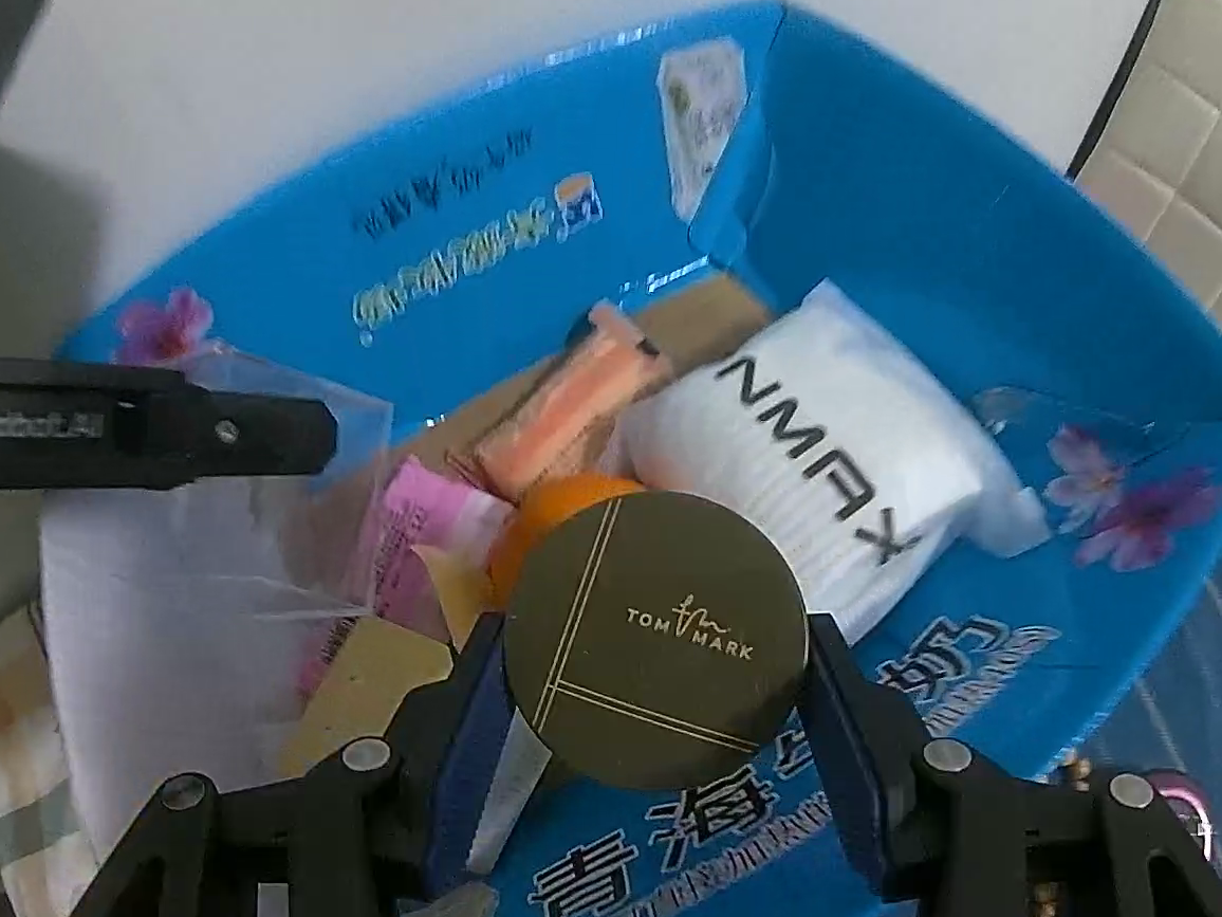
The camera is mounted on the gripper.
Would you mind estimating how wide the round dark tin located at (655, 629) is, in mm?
About 53 mm across.
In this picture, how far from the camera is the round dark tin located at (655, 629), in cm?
Looks like 11.0 cm.
